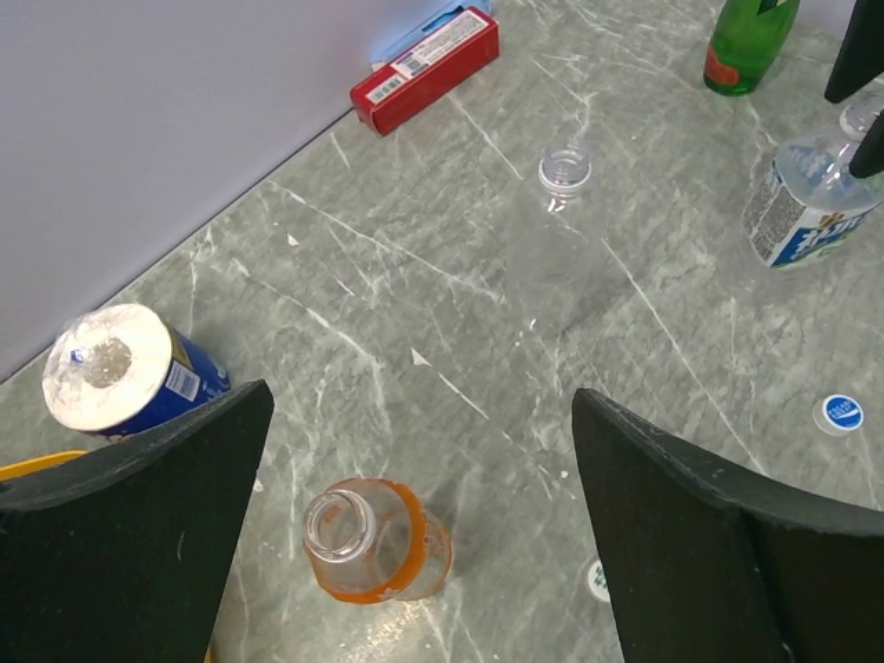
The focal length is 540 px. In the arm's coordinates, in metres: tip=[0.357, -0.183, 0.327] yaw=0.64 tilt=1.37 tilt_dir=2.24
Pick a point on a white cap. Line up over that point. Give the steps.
White cap: pixel (839, 415)
Where the gripper would land: (483, 542)
Gap right in the picture ≈ 0.280 m
Gap up in the picture ≈ 0.090 m
Picture right, in the arm's axes = (cos(yaw), sin(yaw)) = (cos(0.64), sin(0.64)) = (0.802, 0.597)
Picture up, in the arm's axes = (-sin(yaw), cos(yaw)) = (-0.597, 0.802)
Move = gap right * picture right + gap up * picture up = 0.280 * (0.802, 0.597) + 0.090 * (-0.597, 0.802) = (0.171, 0.239) m
Target = tip + move = (0.357, -0.183) + (0.171, 0.239) = (0.528, 0.056) m
Distance to move = sqrt(0.171^2 + 0.239^2) = 0.294 m
Lined up before the move (within 0.02 m)? 0.294 >= 0.02, so no
